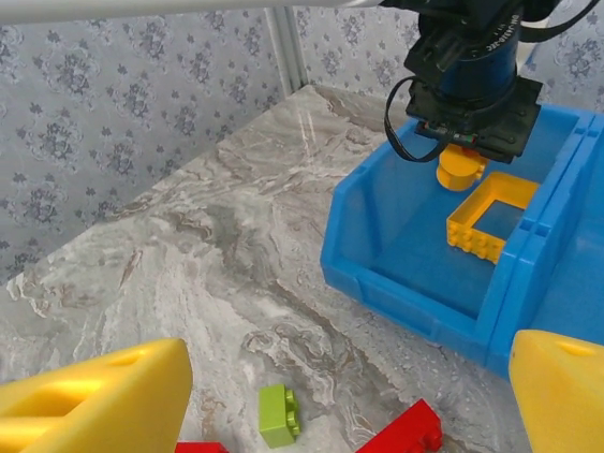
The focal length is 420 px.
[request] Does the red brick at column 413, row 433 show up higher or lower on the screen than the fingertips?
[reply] The red brick at column 413, row 433 is lower in the photo.
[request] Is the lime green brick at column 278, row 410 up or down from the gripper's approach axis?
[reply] You'd move down.
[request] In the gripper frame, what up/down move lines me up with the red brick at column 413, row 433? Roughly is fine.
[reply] It's 18 cm down in the gripper's frame.
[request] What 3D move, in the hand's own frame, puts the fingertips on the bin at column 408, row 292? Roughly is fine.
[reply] Move 5 cm to the right, 14 cm down and 19 cm forward.
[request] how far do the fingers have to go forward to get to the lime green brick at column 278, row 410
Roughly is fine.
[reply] Roughly 13 cm ahead of the tips.
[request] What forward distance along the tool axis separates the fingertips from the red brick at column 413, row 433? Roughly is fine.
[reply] Looks like 11 cm.
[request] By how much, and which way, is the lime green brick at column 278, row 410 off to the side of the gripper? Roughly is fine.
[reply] Roughly 5 cm to the left.
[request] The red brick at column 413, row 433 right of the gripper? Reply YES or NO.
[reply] YES
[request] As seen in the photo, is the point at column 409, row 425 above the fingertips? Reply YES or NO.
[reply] NO.
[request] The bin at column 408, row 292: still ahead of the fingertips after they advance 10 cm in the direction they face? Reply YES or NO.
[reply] YES
